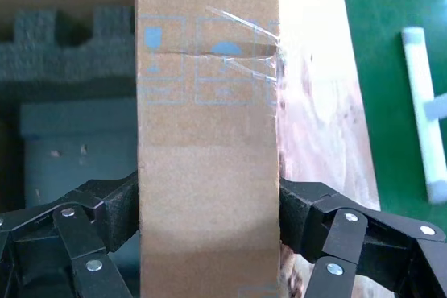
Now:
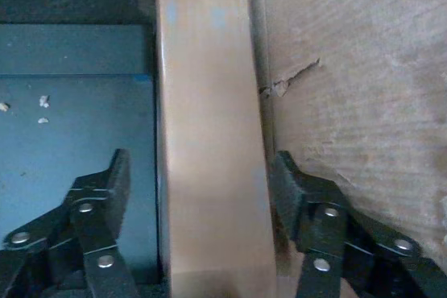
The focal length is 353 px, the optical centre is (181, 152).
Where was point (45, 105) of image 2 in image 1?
[84, 150]
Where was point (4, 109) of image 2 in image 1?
[57, 155]
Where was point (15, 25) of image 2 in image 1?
[66, 102]
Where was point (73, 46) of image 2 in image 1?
[102, 113]
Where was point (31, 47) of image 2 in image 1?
[75, 115]
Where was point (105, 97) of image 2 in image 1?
[124, 145]
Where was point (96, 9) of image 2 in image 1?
[116, 90]
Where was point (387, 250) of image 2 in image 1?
on the gripper
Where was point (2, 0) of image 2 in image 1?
[59, 90]
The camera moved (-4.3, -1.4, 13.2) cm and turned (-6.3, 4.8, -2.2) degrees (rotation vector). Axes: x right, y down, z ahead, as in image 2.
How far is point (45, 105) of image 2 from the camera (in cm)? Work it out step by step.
In image 1: (84, 150)
Lens distortion: small
Without the rotation = (84, 150) rotated by (6.3, -4.8, 2.2) degrees = (51, 106)
Parallax in x = 51 - 45 = 6 px, too small to triangulate
Estimated depth ≈ 30.1 cm
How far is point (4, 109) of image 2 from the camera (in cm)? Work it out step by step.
In image 1: (57, 155)
Lens distortion: small
Without the rotation = (57, 155) rotated by (6.3, -4.8, 2.2) degrees = (23, 110)
Parallax in x = 23 - 4 = 19 px
Pixels from centre = 23 - 181 = -158 px
Depth = (focal length × move right - pixels from centre × move ahead) / parallax = (353 × (-4.3) - (-158) × 13.2) / 19 = (-1517.9 - (-2085.6)) / 19 = 567.7 / 19 = 29.9 cm
